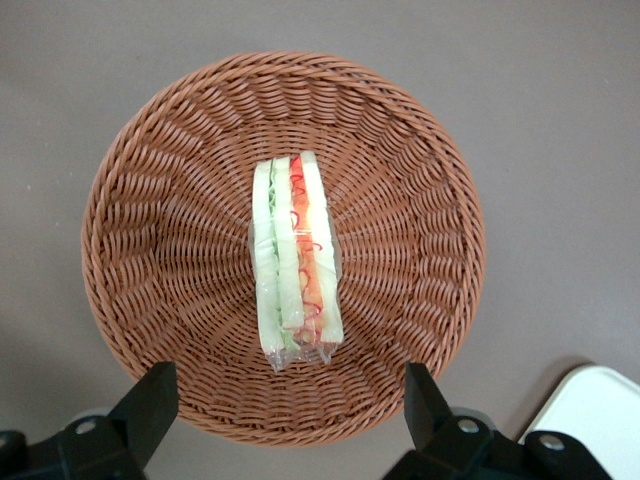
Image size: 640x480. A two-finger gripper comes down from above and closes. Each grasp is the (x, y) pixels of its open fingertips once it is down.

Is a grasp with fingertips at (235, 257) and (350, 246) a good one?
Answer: Yes

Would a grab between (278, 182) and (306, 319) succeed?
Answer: No

